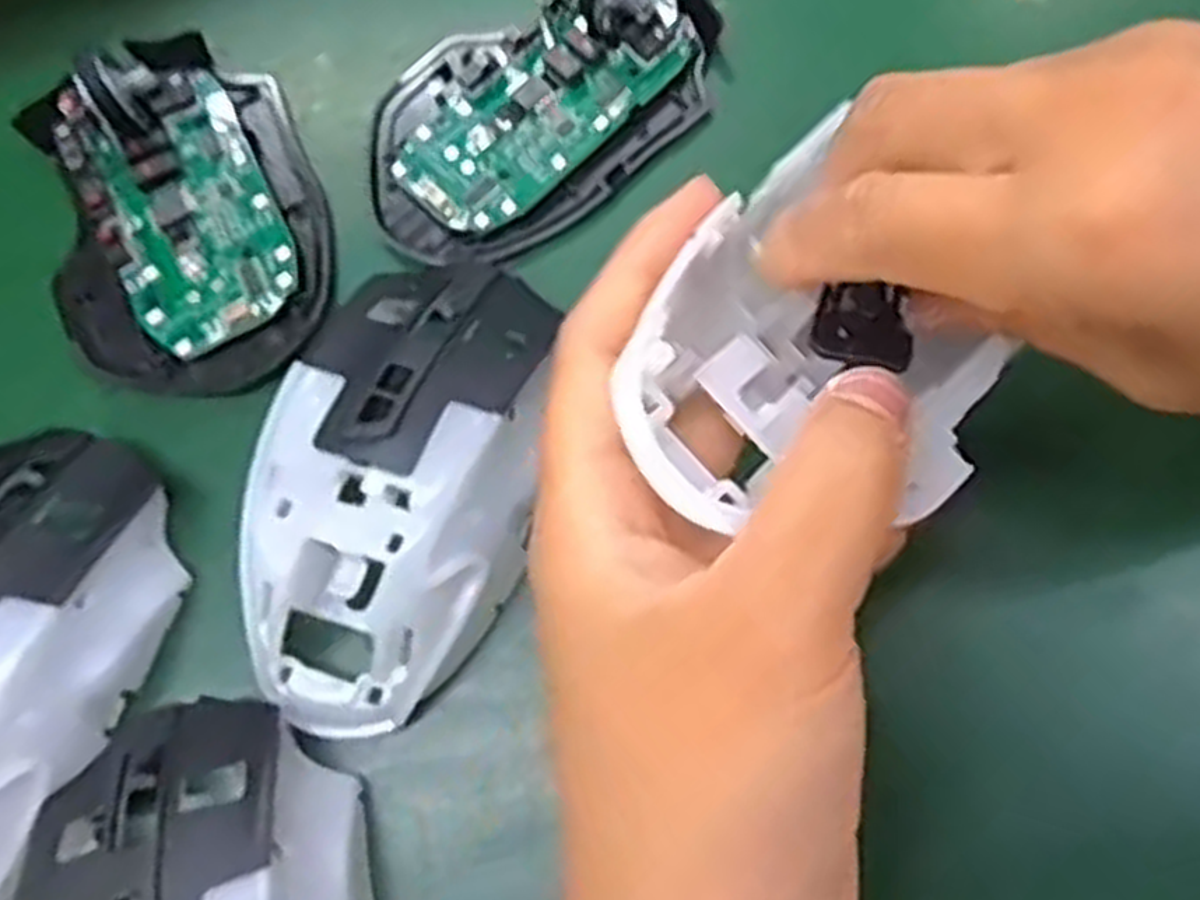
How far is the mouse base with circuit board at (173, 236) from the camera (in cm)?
30.7
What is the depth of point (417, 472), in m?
0.252
